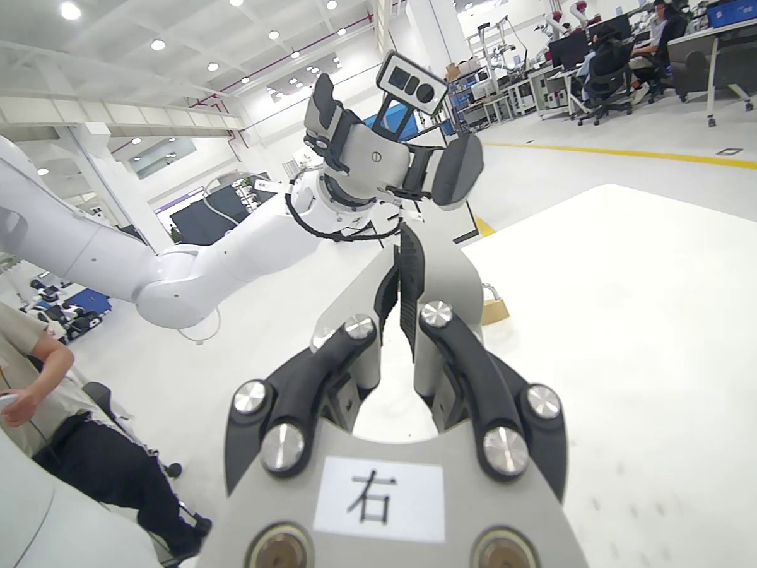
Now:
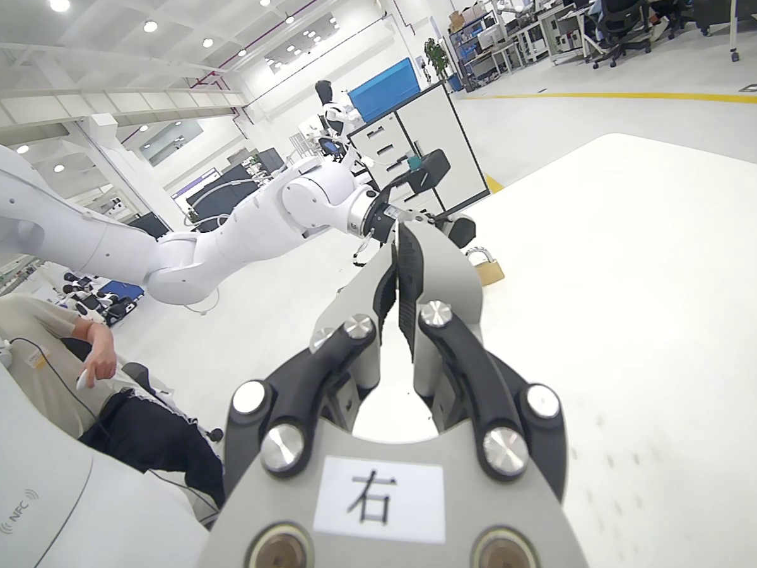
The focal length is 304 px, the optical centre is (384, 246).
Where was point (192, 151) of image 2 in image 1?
[182, 168]
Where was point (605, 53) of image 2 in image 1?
[590, 112]
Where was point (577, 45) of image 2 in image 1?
[563, 103]
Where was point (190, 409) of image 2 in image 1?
[150, 439]
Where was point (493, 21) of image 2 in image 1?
[486, 75]
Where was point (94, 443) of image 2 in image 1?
[50, 469]
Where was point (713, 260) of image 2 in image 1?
[719, 308]
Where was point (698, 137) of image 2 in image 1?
[676, 194]
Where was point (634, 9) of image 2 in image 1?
[618, 74]
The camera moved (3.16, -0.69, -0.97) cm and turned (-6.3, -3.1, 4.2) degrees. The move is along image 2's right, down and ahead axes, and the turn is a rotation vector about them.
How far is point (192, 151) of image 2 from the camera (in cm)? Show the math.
Match in image 1: (182, 168)
Lens distortion: too large to triangulate
Depth ≈ 588.3 cm
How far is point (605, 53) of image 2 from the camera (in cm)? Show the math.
Match in image 1: (590, 112)
Lens distortion: too large to triangulate
Depth ≈ 353.6 cm
